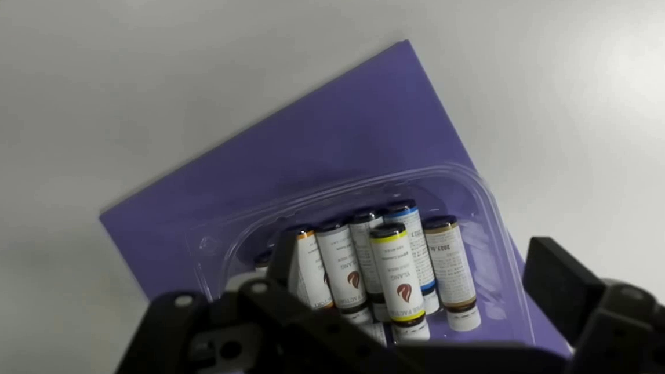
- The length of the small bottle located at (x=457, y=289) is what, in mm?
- 83 millimeters
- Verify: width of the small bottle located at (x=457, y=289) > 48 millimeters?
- No
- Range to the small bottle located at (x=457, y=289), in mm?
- 291 millimeters
